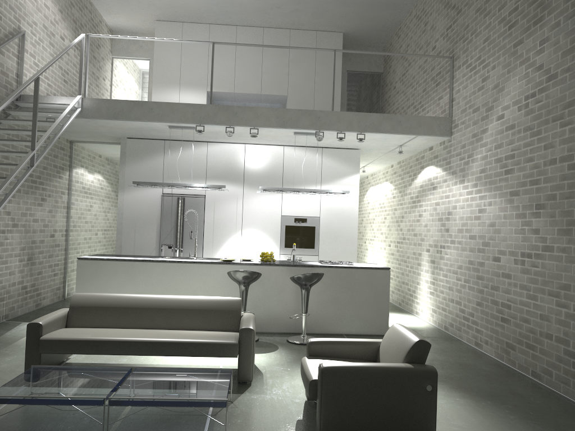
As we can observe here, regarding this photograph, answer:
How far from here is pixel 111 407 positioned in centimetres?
397

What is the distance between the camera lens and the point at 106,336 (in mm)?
4609

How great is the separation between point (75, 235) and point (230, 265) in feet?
13.0

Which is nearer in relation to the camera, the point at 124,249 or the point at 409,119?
the point at 409,119

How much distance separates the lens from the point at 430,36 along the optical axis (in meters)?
8.83

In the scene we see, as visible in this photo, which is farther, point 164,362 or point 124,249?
point 124,249

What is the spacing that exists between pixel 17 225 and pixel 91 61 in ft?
14.7

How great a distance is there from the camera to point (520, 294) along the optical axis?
18.1 feet

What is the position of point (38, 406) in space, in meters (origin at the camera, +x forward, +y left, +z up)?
(3.95, 1.97, -1.51)

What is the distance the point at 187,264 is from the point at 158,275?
43cm

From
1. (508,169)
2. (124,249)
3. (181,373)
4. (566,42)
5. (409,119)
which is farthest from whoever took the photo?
(124,249)

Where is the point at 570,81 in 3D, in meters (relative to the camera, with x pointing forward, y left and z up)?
(4.79, -2.72, 1.29)

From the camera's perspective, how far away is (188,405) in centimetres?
344

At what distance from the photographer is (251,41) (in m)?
11.2

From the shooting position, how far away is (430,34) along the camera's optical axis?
8832mm

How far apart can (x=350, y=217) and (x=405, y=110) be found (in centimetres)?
275

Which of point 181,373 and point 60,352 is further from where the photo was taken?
point 60,352

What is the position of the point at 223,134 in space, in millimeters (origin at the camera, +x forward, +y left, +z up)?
(8255, 1066, 1336)

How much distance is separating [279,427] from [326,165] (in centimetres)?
595

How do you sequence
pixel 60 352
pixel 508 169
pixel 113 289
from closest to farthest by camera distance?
pixel 60 352
pixel 508 169
pixel 113 289

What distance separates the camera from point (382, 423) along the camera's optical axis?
3437 millimetres

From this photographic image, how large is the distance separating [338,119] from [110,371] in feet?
16.3

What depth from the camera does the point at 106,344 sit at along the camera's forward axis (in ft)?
14.9
